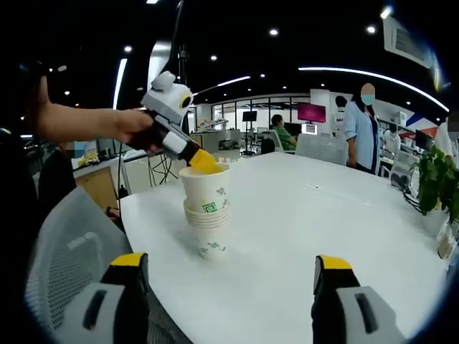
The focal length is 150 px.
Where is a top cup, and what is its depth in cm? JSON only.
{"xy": [206, 190], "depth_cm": 18.6}
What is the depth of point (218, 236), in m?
0.22
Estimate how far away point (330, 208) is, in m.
0.39
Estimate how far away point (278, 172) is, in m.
0.72
